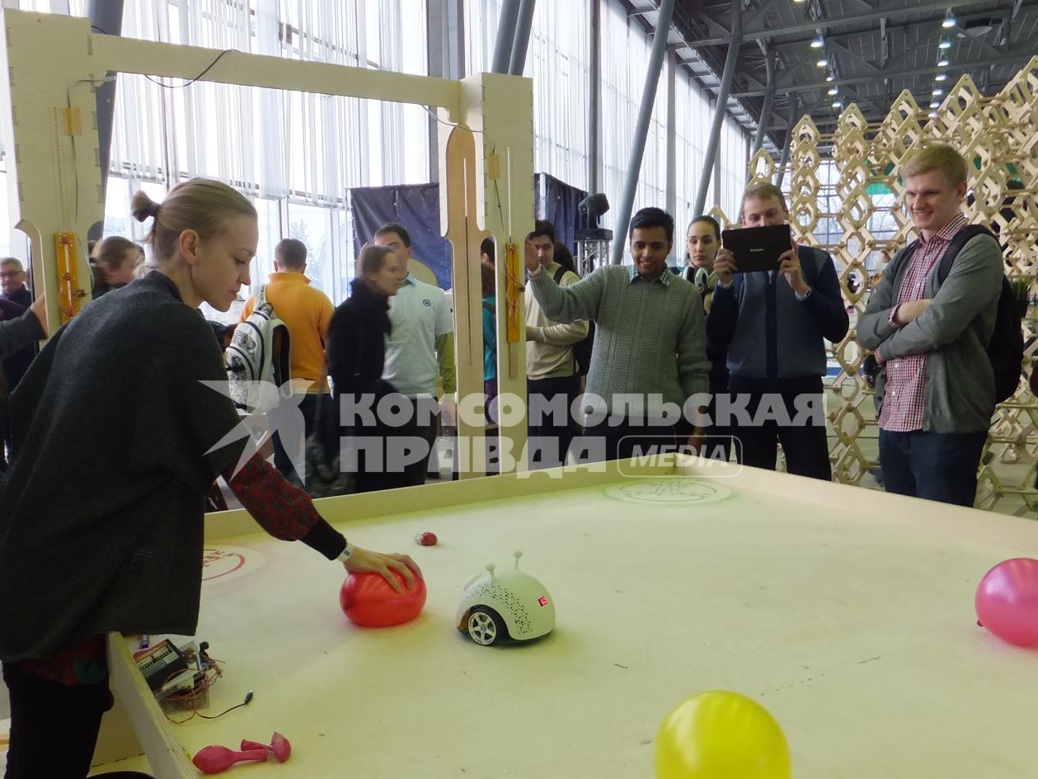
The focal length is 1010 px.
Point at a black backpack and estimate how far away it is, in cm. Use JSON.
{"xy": [1003, 318], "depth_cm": 277.9}
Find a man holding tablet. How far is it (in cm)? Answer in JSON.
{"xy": [774, 336], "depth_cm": 328.4}
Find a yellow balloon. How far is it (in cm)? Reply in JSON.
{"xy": [722, 762], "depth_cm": 114.4}
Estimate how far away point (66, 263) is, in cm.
254.0
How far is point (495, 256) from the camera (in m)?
3.251
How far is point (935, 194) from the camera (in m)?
2.666
